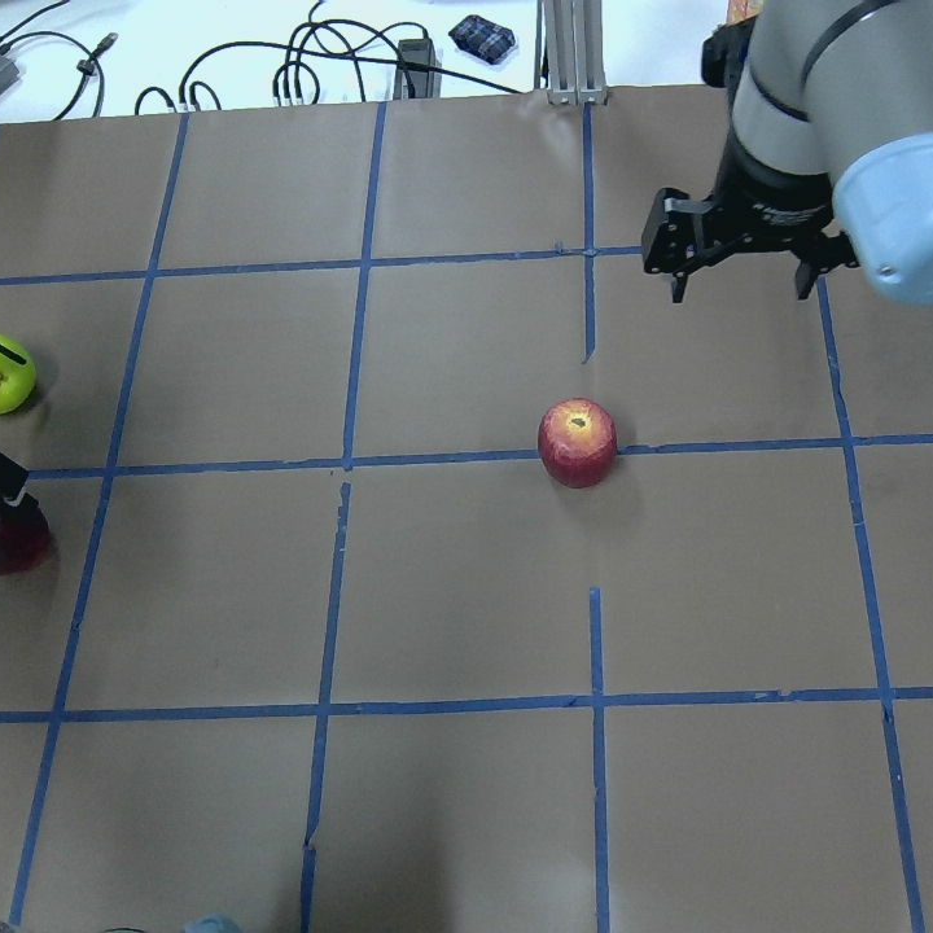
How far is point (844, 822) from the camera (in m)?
0.738
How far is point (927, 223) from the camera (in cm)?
34.2
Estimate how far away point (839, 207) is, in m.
0.381
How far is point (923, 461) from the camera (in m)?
0.861
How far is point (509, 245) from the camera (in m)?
0.989
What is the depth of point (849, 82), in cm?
36.8
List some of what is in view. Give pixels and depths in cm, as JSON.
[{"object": "aluminium frame post", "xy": [569, 61], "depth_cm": 100.7}, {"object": "dark blue small pouch", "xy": [485, 40], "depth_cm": 120.3}]
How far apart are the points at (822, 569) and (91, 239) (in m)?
0.880
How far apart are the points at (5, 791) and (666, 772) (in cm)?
56.7
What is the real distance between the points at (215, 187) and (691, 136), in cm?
55.1
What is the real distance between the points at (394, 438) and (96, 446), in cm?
30.3
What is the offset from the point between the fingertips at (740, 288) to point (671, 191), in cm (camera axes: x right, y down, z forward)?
-6.1, -4.3, -9.5
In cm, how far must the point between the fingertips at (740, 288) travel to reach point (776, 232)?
12.8
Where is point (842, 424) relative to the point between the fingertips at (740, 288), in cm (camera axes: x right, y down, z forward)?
14.0, 9.0, 21.6
